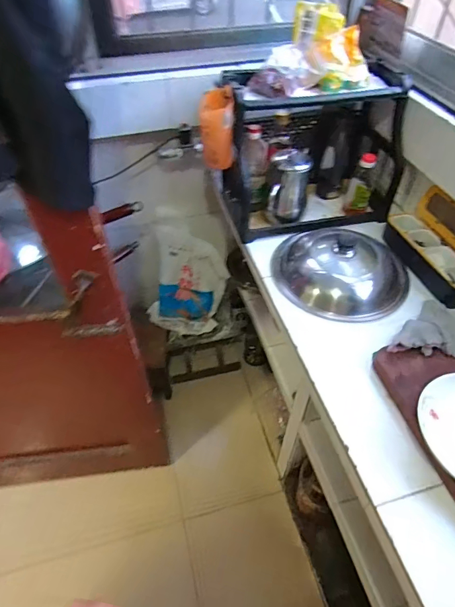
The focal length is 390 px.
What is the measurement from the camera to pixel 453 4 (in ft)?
3.177

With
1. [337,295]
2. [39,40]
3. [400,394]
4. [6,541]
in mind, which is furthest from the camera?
[6,541]

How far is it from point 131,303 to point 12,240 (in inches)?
28.47

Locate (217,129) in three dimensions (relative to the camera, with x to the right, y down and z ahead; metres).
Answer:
(-0.021, -0.386, 0.862)

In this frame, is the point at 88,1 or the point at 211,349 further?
the point at 211,349

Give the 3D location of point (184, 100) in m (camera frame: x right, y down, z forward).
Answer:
(-0.112, -0.531, 1.019)

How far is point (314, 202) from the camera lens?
1.130 m

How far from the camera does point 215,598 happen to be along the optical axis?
119.1 centimetres

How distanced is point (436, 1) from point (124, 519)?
184.9 centimetres

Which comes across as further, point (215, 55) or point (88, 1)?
point (215, 55)

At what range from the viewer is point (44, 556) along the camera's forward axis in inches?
51.43

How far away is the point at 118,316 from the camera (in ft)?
2.564

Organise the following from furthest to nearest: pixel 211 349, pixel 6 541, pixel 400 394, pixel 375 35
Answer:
1. pixel 211 349
2. pixel 6 541
3. pixel 375 35
4. pixel 400 394

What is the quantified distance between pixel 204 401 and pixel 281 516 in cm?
55.0

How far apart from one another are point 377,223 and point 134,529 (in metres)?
1.304

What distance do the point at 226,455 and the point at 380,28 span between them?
4.705 ft

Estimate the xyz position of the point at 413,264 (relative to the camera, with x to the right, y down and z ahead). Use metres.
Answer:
(0.438, -0.093, 0.916)

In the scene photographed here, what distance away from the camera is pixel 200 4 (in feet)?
3.437

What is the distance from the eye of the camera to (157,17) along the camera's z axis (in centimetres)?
101.5

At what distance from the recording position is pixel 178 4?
3.385 ft

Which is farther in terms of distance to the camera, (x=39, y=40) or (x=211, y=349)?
(x=211, y=349)

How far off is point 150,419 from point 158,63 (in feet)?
3.791

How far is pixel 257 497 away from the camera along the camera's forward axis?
1365 millimetres
